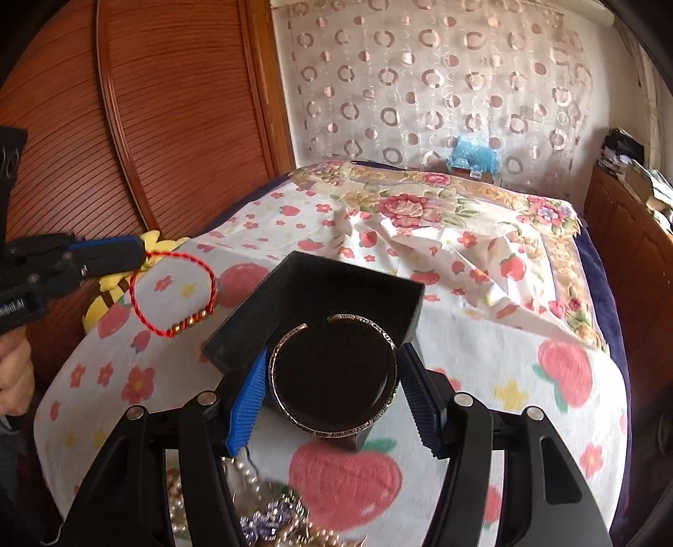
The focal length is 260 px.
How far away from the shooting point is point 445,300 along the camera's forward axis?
0.540 metres

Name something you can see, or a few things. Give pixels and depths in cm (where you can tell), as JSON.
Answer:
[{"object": "wooden wardrobe", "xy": [147, 104], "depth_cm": 53.9}, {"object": "silver cuff bangle", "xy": [332, 379]}, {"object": "black open box", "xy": [337, 294], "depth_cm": 24.0}, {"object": "yellow plush toy", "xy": [114, 290], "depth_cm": 46.7}]

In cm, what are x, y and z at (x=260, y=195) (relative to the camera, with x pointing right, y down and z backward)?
(-32.0, -37.7, -103.7)

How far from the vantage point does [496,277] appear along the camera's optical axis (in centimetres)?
54.5

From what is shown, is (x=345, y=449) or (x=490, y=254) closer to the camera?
(x=345, y=449)

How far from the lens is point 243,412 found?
76mm

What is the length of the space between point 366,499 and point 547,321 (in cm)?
33.0

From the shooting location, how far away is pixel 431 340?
220mm

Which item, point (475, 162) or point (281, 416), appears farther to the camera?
point (475, 162)

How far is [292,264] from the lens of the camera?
0.241 meters

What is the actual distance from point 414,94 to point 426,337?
1.866m

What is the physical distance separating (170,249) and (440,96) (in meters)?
1.829

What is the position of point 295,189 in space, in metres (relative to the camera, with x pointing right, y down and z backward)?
(-0.176, -0.415, -1.077)

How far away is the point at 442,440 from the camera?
0.062 meters

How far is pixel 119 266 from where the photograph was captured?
4.13 inches

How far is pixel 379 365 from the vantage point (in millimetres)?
113

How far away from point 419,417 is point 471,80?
6.459 feet

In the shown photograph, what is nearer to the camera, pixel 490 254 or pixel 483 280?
pixel 483 280
